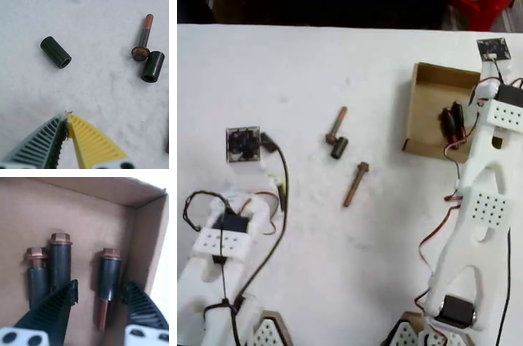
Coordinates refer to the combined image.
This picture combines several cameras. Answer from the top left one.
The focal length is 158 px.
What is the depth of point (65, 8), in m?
0.217
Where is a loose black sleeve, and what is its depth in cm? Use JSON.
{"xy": [56, 52], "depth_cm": 17.5}
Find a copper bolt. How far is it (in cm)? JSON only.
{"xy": [144, 38], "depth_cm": 19.9}
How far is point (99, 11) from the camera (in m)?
0.222
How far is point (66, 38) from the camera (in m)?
0.200
